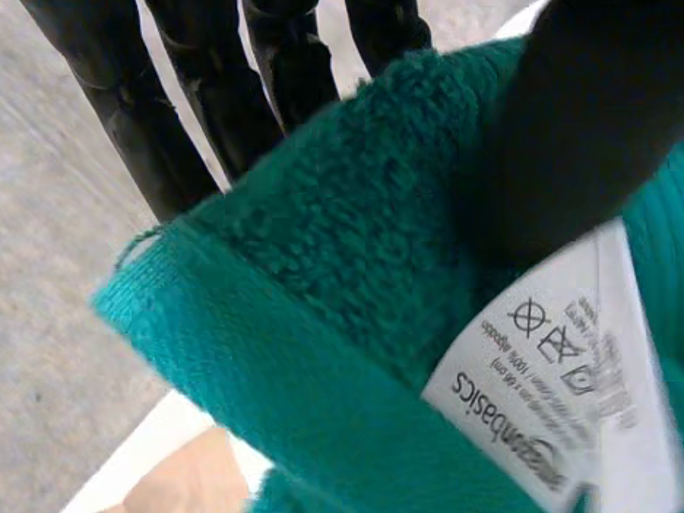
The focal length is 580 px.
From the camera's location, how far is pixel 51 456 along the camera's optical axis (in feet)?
1.999

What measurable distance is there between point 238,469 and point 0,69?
48.0 cm

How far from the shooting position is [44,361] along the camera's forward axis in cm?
60.8

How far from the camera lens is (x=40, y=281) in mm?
608

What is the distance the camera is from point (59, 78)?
24.43 inches

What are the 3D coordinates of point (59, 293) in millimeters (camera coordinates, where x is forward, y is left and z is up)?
(616, 298, -39)

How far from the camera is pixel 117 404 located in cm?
64.0

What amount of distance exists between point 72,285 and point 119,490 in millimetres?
220

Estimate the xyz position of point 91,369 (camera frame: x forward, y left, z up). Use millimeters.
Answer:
(629, 271, -122)

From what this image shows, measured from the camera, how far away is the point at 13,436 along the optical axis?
1.950 ft

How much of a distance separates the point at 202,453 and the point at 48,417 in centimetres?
27.6

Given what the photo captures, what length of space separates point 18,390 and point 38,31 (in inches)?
14.70

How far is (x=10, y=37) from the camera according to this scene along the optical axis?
600 mm

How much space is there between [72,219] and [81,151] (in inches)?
2.94

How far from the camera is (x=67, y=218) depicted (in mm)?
621

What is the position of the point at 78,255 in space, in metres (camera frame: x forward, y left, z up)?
(0.625, 0.282, 0.001)

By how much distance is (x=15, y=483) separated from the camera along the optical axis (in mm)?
594
